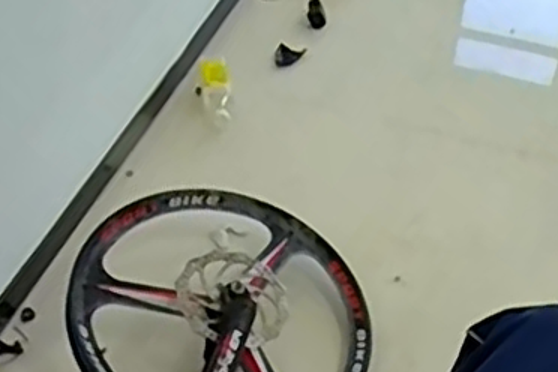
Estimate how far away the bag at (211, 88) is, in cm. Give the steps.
Edges: (218, 58), (218, 127)
Actual span: about 12.9 cm
Apparent span = 127 - 58 = 69 px
Focal length: about 860 px
Distance from the camera = focal length * actual span / apparent span = 860 * 12.9 / 69 = 160.8 cm
